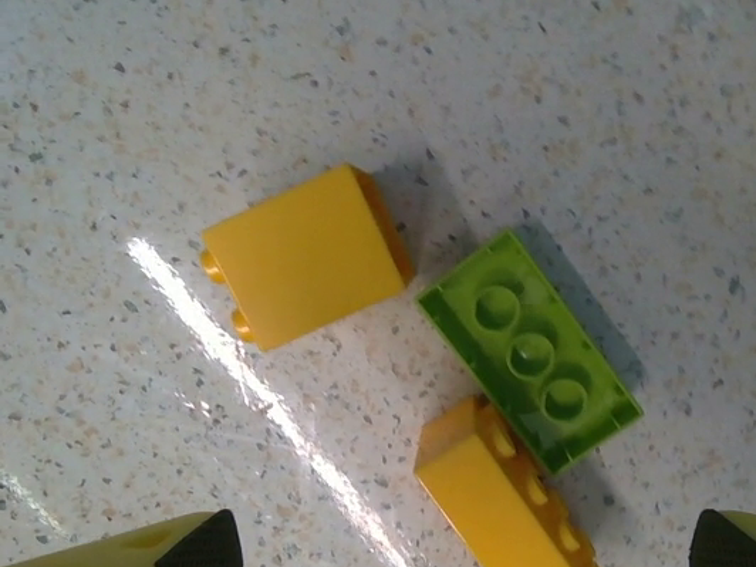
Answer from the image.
Ranking the objects by how close they appear to the image's bottom edge, closest first, does the yellow brick @ column 481, row 479 rank above the green brick @ column 498, row 309? Format: JSON
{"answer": "yes"}
Does dragging the green brick @ column 498, row 309 rightward take it away from the middle of the image? Format: JSON
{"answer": "yes"}
